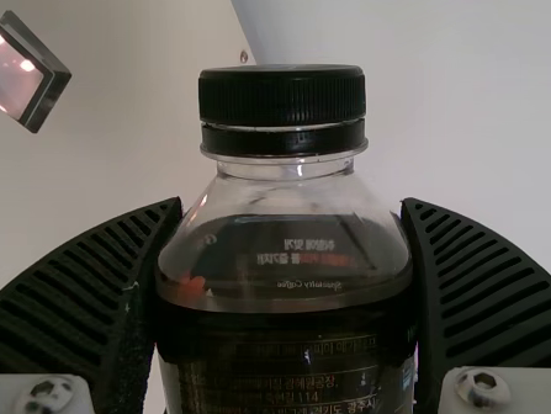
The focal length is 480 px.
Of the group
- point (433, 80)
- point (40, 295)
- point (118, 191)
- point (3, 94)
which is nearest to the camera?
point (40, 295)

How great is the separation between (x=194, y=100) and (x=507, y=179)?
1.436ft

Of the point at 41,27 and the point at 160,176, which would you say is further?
the point at 160,176

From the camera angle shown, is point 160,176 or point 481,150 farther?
point 481,150

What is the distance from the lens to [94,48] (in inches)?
14.72

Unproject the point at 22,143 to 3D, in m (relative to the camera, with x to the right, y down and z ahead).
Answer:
(-0.169, -0.043, 0.335)

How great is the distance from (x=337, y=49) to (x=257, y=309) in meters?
0.545

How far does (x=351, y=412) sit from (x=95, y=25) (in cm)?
36.1

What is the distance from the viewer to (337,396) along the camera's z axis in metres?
0.092

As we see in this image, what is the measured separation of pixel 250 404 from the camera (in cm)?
9.3

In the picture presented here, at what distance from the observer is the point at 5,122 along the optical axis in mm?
320

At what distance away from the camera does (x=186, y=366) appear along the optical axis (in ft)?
0.320

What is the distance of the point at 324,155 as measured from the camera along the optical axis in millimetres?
101

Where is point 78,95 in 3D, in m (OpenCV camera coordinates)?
(-0.147, -0.084, 0.370)

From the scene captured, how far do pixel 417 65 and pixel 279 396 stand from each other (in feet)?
1.774

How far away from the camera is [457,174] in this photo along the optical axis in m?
0.676

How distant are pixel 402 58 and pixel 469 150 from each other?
0.168m

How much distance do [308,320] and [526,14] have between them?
49.8cm

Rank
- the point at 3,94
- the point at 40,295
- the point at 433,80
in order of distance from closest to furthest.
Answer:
the point at 40,295
the point at 3,94
the point at 433,80

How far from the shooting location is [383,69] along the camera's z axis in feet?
1.909

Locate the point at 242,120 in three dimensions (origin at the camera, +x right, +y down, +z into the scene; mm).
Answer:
(-7, -18, 99)

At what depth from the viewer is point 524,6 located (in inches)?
17.99

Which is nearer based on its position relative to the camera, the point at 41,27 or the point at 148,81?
the point at 41,27
